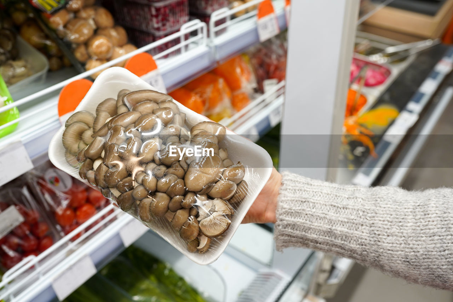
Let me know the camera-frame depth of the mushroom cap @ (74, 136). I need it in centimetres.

Estimated at 47.5 centimetres.

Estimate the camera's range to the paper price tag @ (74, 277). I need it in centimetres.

59.0 centimetres, roughly.

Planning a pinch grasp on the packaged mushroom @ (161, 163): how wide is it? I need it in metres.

0.113 metres or so.

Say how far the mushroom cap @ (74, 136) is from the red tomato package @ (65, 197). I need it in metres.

About 0.220 metres.

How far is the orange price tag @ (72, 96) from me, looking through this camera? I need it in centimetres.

I'd estimate 53.8 centimetres.

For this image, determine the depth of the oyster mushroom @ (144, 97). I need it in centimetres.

46.1 centimetres from the camera.

